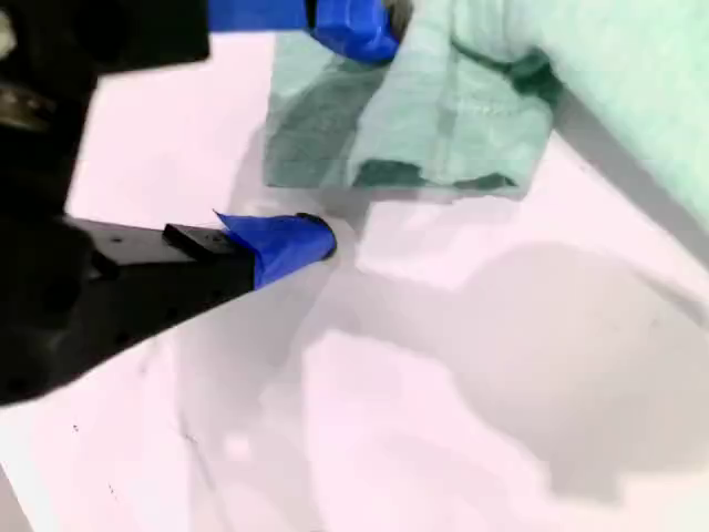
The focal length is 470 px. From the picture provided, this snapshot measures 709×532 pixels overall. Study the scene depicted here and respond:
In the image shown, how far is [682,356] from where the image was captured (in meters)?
0.08

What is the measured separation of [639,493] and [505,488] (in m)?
0.02

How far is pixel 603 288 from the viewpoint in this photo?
82 mm

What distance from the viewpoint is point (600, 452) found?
8.5cm

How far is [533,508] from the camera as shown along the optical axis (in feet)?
0.30

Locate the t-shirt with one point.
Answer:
(465, 111)

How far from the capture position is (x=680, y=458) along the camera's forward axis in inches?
3.05

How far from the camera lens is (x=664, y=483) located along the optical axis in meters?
0.08

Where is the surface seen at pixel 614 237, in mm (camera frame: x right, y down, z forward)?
(39, -3, 80)

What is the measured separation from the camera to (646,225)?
7.7cm

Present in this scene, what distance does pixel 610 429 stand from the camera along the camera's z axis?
8.4 centimetres

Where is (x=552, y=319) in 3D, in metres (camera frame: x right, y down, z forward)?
(0.031, 0.013, 0.087)
